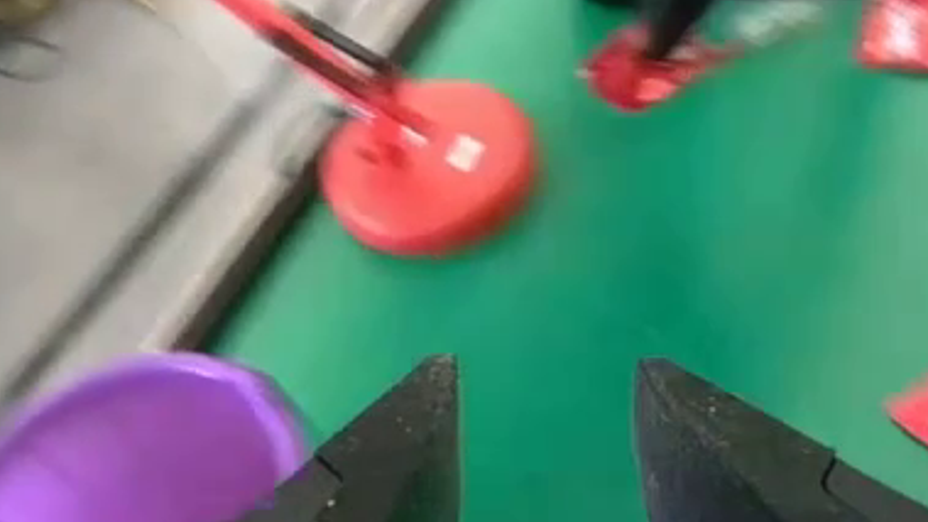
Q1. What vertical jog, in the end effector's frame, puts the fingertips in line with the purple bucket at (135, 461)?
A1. 16.4 cm down

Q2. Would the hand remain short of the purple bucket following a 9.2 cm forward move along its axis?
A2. yes

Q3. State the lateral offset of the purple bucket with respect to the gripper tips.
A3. 17.1 cm left

